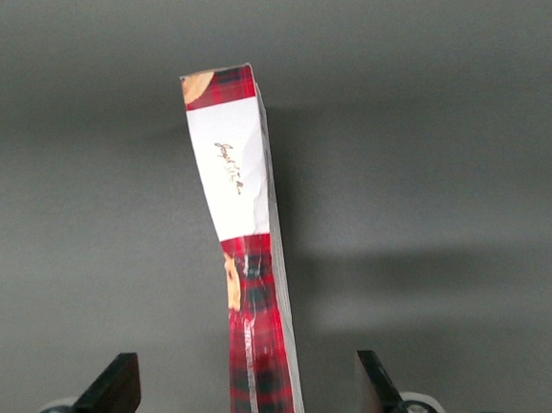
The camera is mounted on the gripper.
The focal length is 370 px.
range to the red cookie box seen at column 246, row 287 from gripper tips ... 40 millimeters
